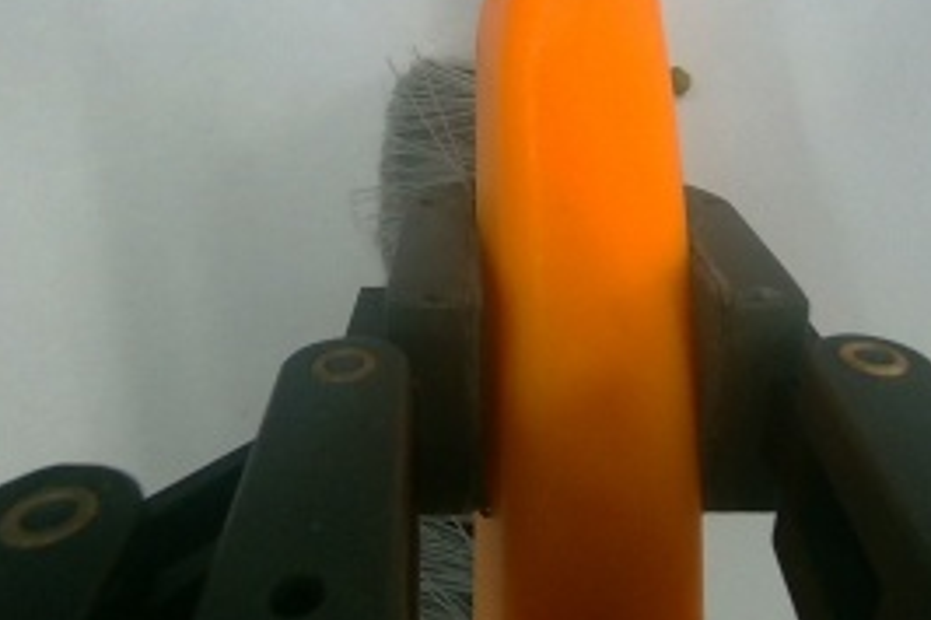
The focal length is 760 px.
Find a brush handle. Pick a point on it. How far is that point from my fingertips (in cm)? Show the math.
Where the fingertips would meet: pixel (566, 299), depth ≈ 11.2 cm
Brush handle: pixel (579, 187), depth ≈ 8.6 cm
Forward = object depth - fingertip depth = 8.6 - 11.2 = -2.6 cm
Right of the fingertips ≈ -0.1 cm
Down from the fingertips ≈ -1.4 cm
Distance = √(forward² + right² + down²) = √((-2.6)² + (-0.1)² + (-1.4)²) = 3.0 cm
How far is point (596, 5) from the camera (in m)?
0.091
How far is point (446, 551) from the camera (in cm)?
11.5
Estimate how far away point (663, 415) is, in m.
0.081
